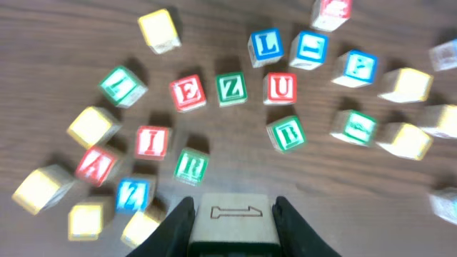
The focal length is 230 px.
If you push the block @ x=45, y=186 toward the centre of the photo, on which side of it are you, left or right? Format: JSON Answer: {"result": "left"}
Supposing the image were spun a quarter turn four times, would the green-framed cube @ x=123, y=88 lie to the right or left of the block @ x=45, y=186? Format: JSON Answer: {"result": "right"}
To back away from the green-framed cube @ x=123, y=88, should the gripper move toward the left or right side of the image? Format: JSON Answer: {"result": "right"}
